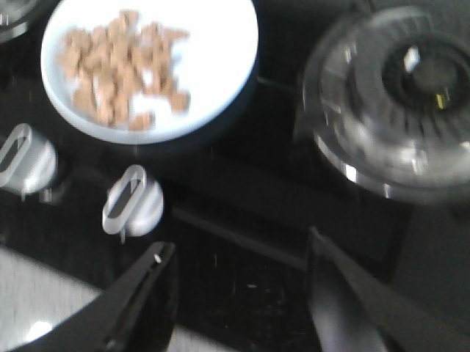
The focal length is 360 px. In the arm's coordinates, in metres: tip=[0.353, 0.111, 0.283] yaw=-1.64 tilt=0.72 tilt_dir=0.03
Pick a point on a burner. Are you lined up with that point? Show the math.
Burner: pixel (400, 95)
Going straight down, the gripper lands at: (261, 285)
Error right in the image ≈ 0.109 m
Error up in the image ≈ 0.130 m
Image right, in the arm's axes = (cos(yaw), sin(yaw)) = (cos(-1.64), sin(-1.64)) = (-0.069, -0.998)
Image up, in the arm's axes = (-sin(yaw), cos(yaw)) = (0.998, -0.069)
Move = error right × image right + error up × image up = 0.109 × (-0.069, -0.998) + 0.130 × (0.998, -0.069) = (0.122, -0.118) m
Target = tip + move = (0.353, 0.111) + (0.122, -0.118) = (0.475, -0.007) m
Length of the move = √(0.122² + (-0.118)²) = 0.170 m
Lined up (within 0.02 m)? 0.170 ≥ 0.02, so no
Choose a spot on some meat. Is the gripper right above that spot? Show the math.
Meat: pixel (120, 66)
Going straight down, the gripper lands at: (261, 285)
Error right in the image ≈ -0.112 m
Error up in the image ≈ 0.183 m
Image right, in the arm's axes = (cos(yaw), sin(yaw)) = (cos(-1.64), sin(-1.64)) = (-0.069, -0.998)
Image up, in the arm's axes = (-sin(yaw), cos(yaw)) = (0.998, -0.069)
Move = error right × image right + error up × image up = -0.112 × (-0.069, -0.998) + 0.183 × (0.998, -0.069) = (0.190, 0.099) m
Target = tip + move = (0.353, 0.111) + (0.190, 0.099) = (0.543, 0.210) m
Length of the move = √(0.190² + 0.099²) = 0.214 m
Lined up (within 0.02 m)? 0.214 ≥ 0.02, so no
